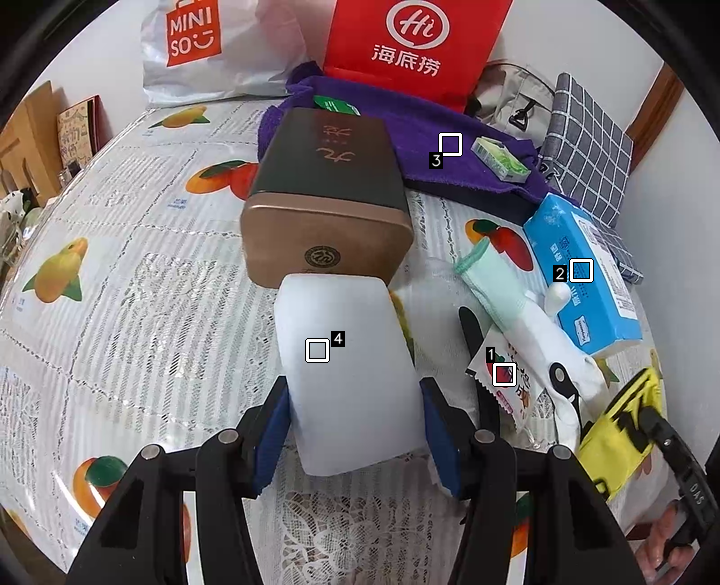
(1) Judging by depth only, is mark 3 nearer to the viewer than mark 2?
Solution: Nope
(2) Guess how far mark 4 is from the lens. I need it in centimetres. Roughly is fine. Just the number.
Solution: 9
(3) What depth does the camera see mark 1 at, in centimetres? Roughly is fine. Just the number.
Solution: 15
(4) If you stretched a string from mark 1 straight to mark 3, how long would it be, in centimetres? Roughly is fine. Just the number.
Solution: 31
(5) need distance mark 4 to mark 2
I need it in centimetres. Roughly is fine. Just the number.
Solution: 23
